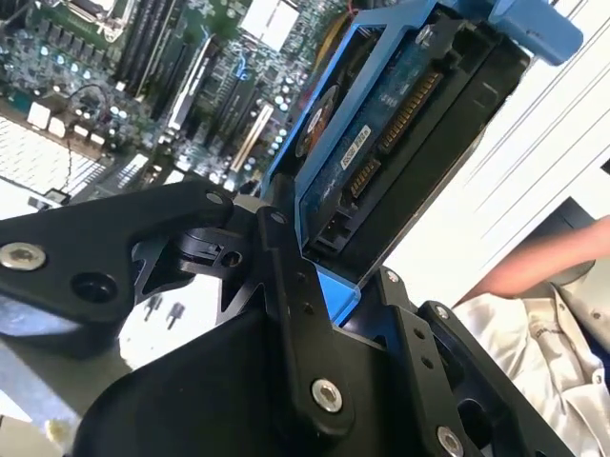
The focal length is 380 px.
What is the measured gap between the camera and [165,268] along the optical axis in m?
0.098

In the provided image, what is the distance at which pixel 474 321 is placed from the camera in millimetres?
715

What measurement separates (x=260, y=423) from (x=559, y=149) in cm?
53.5

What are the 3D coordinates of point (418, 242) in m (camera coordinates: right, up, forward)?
(0.162, -0.021, 0.534)

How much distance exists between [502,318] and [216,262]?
0.722 m

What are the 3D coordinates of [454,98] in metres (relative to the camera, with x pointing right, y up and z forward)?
(0.039, 0.034, 0.099)

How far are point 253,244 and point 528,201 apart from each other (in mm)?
510

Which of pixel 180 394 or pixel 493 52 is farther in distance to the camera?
pixel 493 52

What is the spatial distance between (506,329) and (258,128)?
1.911ft

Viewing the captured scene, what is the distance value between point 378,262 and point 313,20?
0.332 m

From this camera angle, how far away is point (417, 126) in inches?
4.07

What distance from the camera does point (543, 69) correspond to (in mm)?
417

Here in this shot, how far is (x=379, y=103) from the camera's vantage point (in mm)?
117

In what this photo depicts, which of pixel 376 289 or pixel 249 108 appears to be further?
pixel 249 108

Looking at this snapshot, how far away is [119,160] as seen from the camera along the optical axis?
0.400 meters

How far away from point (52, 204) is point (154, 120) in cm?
15.2

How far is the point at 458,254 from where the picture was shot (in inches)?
21.59

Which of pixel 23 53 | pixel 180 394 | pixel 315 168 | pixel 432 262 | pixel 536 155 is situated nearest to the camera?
pixel 180 394

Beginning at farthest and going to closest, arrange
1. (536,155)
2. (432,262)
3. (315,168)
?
1. (432,262)
2. (536,155)
3. (315,168)

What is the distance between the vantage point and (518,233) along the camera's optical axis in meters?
0.533

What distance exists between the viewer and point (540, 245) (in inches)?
26.82

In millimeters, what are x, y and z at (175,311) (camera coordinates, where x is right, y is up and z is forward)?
(-197, -129, 574)

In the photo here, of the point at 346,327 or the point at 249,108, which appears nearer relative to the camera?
the point at 346,327
